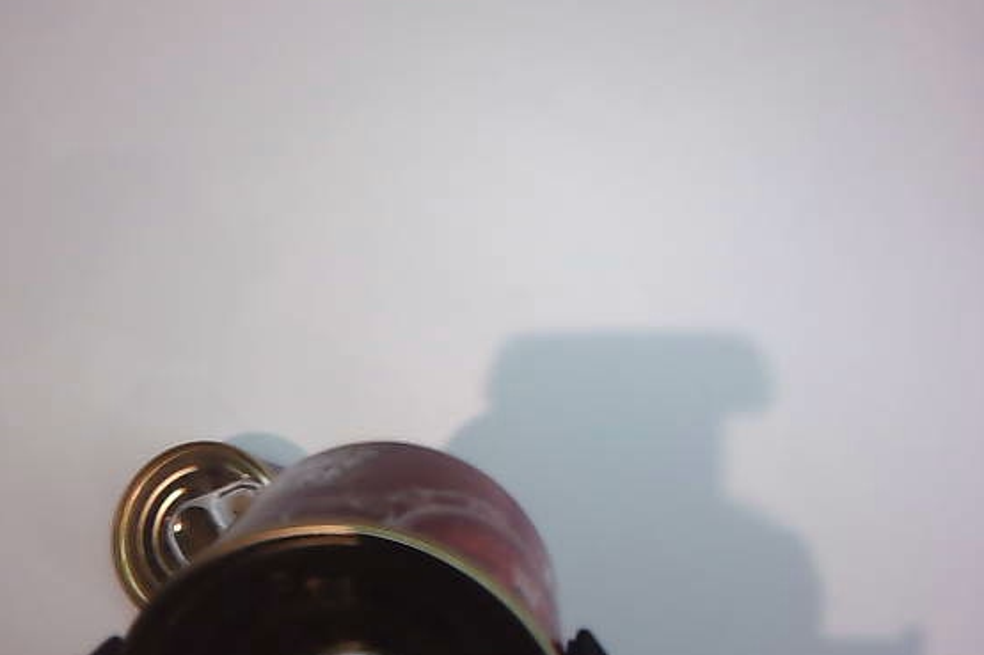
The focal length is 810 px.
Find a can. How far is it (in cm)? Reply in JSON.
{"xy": [363, 629], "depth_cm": 8.5}
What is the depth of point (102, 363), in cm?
29.8
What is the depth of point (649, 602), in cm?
24.9
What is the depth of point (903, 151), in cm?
26.9
